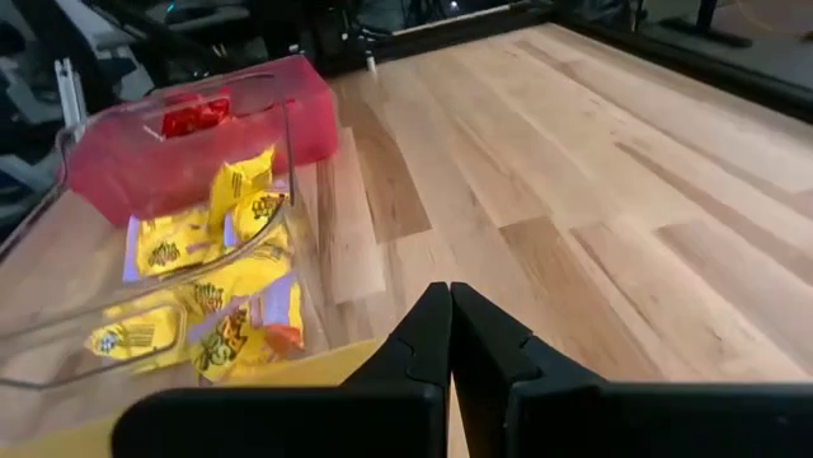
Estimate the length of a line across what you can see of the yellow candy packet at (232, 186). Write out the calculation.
True size ≈ 6.9 cm
Endpoints: (209, 209), (272, 148)
Size in pixels = √((272 - 209)² + (209 - 148)²) = 88 px
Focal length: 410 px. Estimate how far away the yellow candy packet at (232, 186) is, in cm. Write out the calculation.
Depth = focal length · true size / size in pixels = 410 · 6.9 / 88 = 32.1 cm
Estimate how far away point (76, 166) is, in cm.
35.7
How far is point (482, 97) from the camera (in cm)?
49.2
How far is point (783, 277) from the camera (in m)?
0.226
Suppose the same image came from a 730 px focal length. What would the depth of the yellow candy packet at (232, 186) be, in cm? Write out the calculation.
Depth = focal length · true size / size in pixels = 730 · 6.9 / 88 = 57.2 cm
